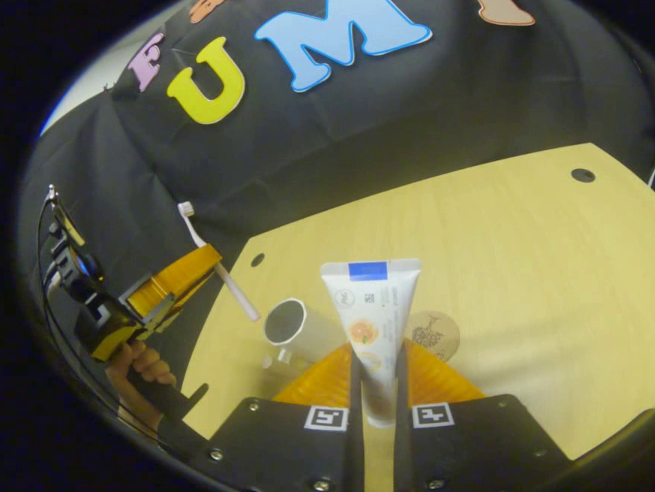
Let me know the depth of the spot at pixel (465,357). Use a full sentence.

In this image, the depth of the spot at pixel (465,357) is roughly 23.2 cm.

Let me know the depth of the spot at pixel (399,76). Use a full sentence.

In this image, the depth of the spot at pixel (399,76) is roughly 38.0 cm.

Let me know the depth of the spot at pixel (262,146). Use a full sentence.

In this image, the depth of the spot at pixel (262,146) is roughly 65.6 cm.

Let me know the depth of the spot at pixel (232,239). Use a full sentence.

In this image, the depth of the spot at pixel (232,239) is roughly 102.9 cm.

